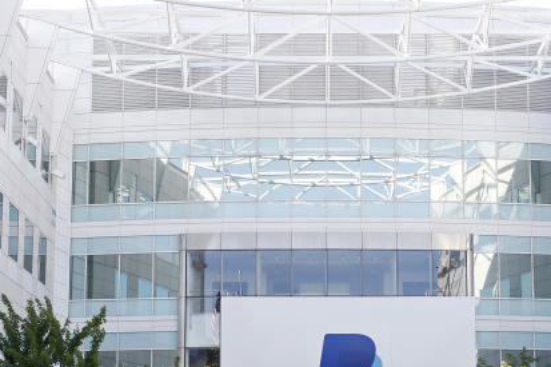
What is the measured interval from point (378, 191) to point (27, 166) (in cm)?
1511

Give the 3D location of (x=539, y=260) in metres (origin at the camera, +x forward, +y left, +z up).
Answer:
(54.95, -11.58, -3.38)

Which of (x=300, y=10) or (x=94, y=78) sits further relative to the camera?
(x=94, y=78)

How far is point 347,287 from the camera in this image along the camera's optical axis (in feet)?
175

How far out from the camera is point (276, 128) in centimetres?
5585

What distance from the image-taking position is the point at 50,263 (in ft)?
178

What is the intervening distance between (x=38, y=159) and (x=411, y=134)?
634 inches

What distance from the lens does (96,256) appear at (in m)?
56.0

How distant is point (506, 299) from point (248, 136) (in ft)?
43.6

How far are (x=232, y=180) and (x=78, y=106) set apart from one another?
26.0 ft

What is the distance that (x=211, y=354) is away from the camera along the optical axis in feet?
170

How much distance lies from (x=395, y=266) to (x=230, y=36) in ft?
43.3

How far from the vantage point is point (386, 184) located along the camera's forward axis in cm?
5542

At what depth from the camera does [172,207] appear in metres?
55.6

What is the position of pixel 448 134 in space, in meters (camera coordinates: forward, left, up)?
(55.71, -7.65, 2.18)

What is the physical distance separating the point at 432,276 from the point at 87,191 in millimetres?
15821

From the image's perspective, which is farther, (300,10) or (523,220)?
(523,220)

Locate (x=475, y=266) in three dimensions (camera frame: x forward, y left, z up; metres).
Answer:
(54.12, -8.62, -3.56)

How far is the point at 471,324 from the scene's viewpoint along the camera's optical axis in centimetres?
2102

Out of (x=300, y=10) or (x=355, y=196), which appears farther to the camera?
(x=355, y=196)

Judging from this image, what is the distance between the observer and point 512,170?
184ft
